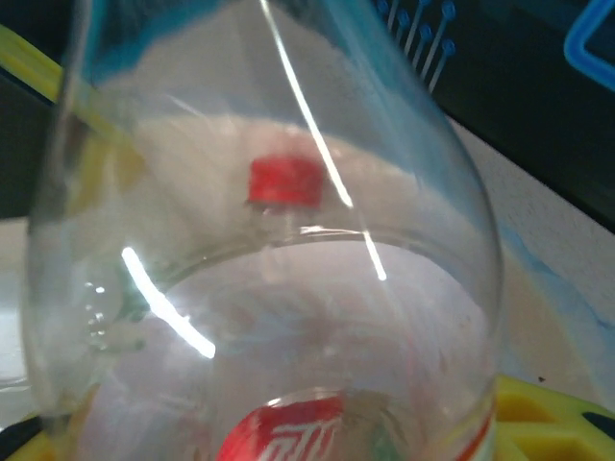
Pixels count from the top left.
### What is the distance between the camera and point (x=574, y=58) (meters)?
Looks like 0.378 m.

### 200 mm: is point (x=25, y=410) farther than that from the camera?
yes

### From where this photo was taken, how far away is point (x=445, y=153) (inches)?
Estimated at 20.0 in.

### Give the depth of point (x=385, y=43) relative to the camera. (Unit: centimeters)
That's 52.7 cm.

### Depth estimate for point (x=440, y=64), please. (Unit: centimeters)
About 49.5 cm from the camera.

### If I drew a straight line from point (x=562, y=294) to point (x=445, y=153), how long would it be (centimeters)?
Around 22.3 cm.

